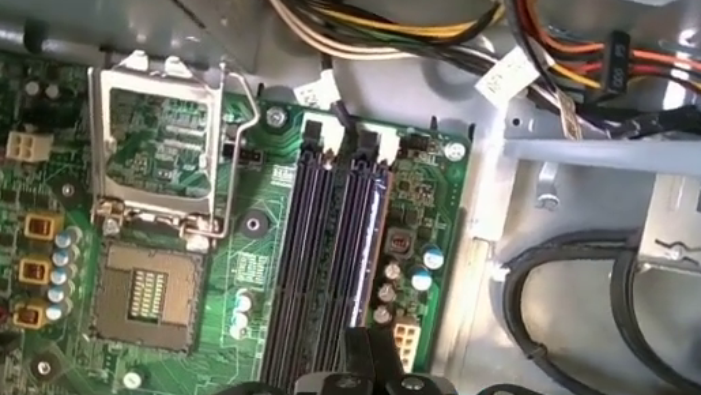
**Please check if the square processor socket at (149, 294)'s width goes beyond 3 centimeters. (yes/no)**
Yes

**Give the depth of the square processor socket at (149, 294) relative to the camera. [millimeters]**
The square processor socket at (149, 294) appears at a camera distance of 219 millimeters.

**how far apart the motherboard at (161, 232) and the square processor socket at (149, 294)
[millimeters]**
In the real scene, the motherboard at (161, 232) and the square processor socket at (149, 294) are separated by 27 millimeters, point to point.

